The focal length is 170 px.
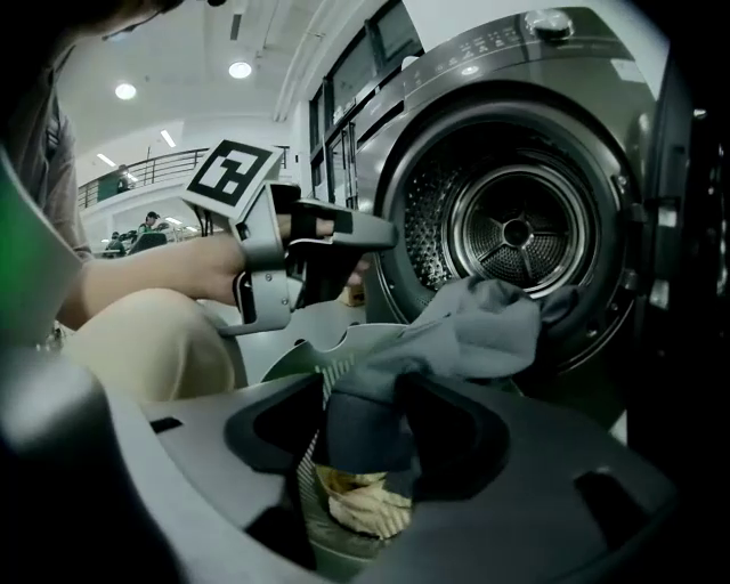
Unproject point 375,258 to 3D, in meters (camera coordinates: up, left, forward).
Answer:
(0.076, -0.031, 0.424)

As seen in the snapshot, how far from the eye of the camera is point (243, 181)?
0.307 feet

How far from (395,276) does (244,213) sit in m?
0.343

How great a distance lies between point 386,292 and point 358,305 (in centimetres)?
93.5

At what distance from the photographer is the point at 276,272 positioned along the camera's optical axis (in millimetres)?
122

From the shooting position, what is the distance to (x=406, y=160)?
0.292 meters

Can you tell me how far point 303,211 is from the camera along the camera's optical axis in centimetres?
12.7

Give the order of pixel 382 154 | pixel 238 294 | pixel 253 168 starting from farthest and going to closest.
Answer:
pixel 382 154 > pixel 238 294 > pixel 253 168

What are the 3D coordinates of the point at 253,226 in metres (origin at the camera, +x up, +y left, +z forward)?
(0.042, 0.074, 0.101)

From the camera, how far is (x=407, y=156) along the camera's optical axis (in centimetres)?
28.8

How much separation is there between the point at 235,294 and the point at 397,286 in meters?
0.334

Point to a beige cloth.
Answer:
[359, 503]

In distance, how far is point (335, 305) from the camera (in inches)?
56.22

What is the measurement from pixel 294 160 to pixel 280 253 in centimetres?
499.7

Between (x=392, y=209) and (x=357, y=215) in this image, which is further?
(x=392, y=209)

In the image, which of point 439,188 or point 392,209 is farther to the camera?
point 439,188

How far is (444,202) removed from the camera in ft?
2.014

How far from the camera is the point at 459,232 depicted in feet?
2.147
